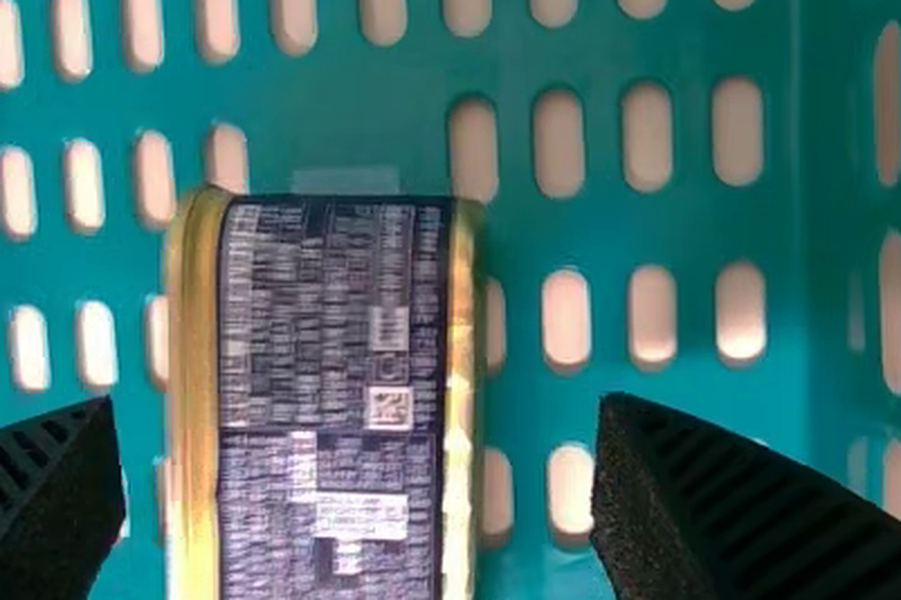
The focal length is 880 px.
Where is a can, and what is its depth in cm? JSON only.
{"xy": [322, 419], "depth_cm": 14.3}
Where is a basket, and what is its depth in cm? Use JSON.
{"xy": [785, 142], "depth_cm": 17.9}
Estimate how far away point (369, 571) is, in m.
0.145
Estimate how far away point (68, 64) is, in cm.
20.2
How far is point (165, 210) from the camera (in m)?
0.203
